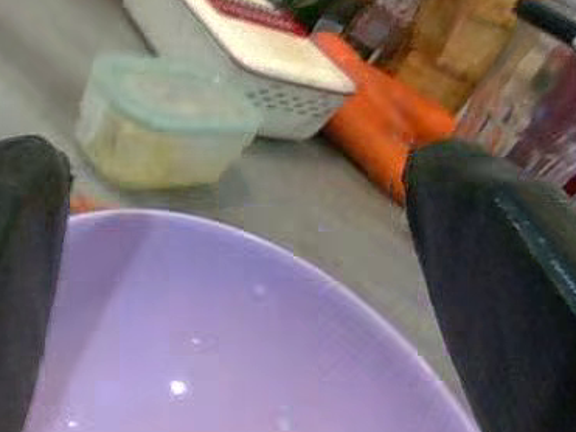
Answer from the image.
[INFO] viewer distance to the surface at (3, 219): 3 inches.
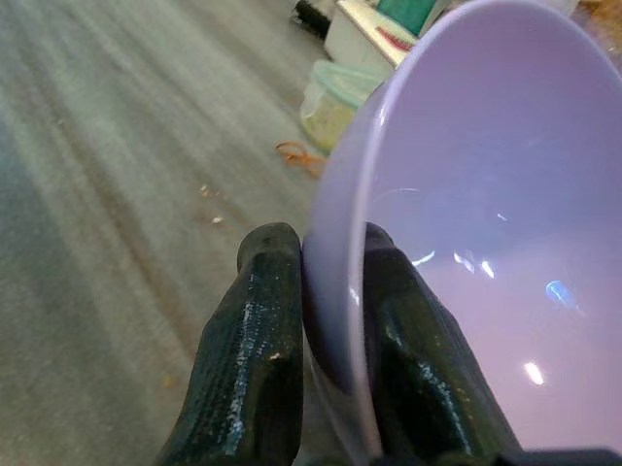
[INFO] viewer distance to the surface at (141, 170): 7 inches.
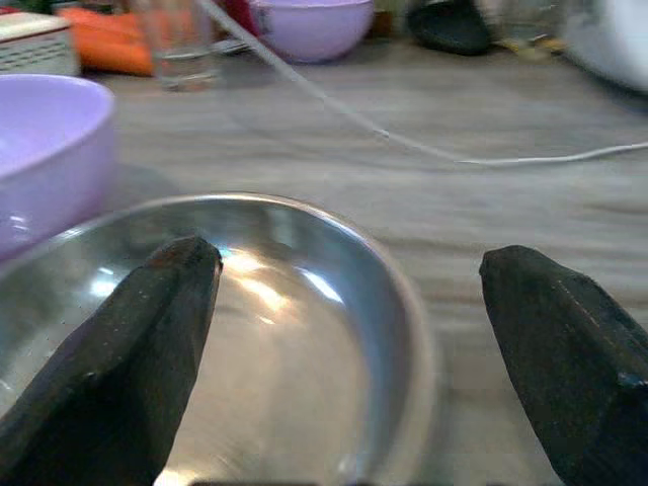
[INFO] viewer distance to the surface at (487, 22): 18 inches.
